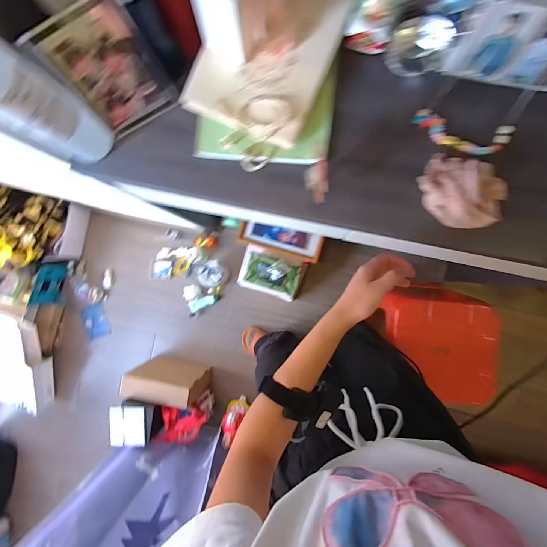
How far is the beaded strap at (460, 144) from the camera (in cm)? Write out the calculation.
Edge pixels: (411, 122), (510, 141)
Actual size ~ 15.2 cm
Apparent size = sqrt((510 - 411)**2 + (141 - 122)**2) = 101 px
Focal length ~ 300 px
Distance = focal length * actual size / apparent size = 300 * 15.2 / 101 = 45.1 cm
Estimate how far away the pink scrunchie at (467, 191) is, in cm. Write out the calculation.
Edge pixels: (419, 189), (508, 189)
Actual size ~ 12.9 cm
Apparent size = 508 - 419 = 89 px
Distance = focal length * actual size / apparent size = 300 * 12.9 / 89 = 43.5 cm
